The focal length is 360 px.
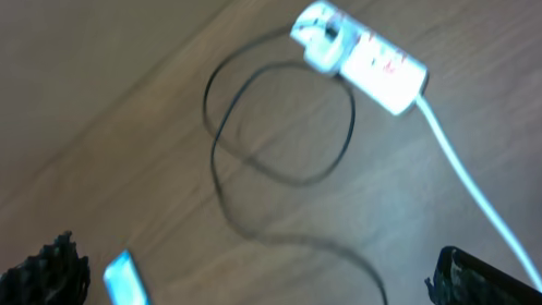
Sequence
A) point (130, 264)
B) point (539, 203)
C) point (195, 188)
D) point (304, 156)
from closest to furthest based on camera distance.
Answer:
point (539, 203) < point (304, 156) < point (195, 188) < point (130, 264)

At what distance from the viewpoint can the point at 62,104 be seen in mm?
654

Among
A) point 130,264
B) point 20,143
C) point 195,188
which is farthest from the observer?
point 20,143

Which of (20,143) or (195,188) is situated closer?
(195,188)

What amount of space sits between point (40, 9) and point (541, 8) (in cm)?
64.1

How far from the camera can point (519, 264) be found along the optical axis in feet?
1.287

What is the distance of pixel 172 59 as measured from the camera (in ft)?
2.162

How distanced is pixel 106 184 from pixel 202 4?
39.9 centimetres

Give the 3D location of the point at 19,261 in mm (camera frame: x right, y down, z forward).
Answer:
(-581, 253, 814)

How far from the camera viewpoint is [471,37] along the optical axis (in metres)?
0.433

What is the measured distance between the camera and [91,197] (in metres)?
0.723

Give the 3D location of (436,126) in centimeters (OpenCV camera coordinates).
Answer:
(20.6, -3.2, 44.0)

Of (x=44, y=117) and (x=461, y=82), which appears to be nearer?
(x=461, y=82)

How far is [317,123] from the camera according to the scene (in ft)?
1.690

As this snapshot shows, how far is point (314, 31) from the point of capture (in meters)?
0.503

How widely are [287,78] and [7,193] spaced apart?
747mm

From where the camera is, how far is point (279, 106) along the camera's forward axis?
54.6cm

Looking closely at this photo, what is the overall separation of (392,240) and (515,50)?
0.270 metres

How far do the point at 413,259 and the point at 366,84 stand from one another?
0.227m

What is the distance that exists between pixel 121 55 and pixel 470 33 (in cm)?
54.3

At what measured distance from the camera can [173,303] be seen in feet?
1.967

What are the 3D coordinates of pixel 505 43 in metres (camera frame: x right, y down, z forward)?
(0.280, -0.131, 0.416)
